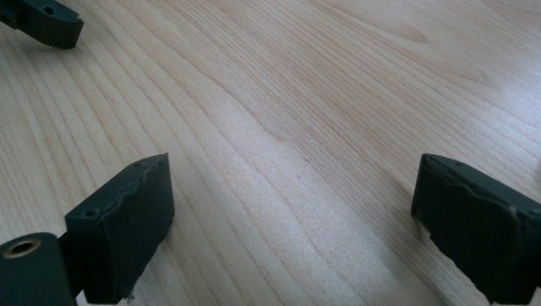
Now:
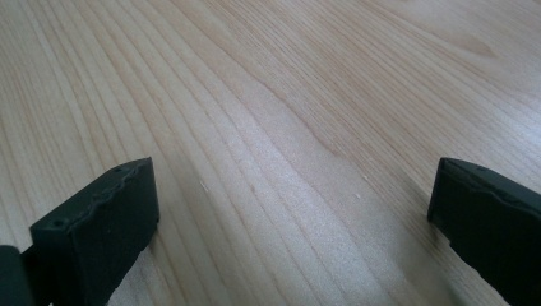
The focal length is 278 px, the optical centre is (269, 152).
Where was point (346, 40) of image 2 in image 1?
[291, 34]
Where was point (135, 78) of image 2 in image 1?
[89, 81]
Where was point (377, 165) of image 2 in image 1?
[318, 146]
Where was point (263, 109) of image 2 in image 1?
[212, 102]
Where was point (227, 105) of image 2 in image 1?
[178, 100]
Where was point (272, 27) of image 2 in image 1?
[221, 26]
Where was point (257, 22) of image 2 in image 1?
[207, 22]
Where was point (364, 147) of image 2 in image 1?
[306, 131]
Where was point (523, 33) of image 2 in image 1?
[453, 21]
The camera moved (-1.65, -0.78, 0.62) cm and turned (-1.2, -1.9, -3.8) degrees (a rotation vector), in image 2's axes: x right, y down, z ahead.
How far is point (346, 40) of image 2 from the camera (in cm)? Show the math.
Match in image 1: (291, 34)
Lens distortion: small
Without the rotation = (291, 34) rotated by (1.2, 1.9, 3.8) degrees = (309, 29)
Shift in x = 309 - 346 = -37 px
Pixels from centre = 309 - 269 = 40 px
Depth = (focal length * move right - pixels from centre * move ahead) / shift = (278 * (-1.65) - 40 * 0.62) / (-37) = (-458.7 - 24.8) / (-37) = -483.5 / (-37) = 13.1 cm
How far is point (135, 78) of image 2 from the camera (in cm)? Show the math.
Match in image 1: (89, 81)
Lens distortion: small
Without the rotation = (89, 81) rotated by (1.2, 1.9, 3.8) degrees = (106, 65)
Shift in x = 106 - 135 = -29 px
Pixels from centre = 106 - 269 = -163 px
Depth = (focal length * move right - pixels from centre * move ahead) / shift = (278 * (-1.65) - (-163) * 0.62) / (-29) = (-458.7 - (-101.06)) / (-29) = -357.64 / (-29) = 12.3 cm
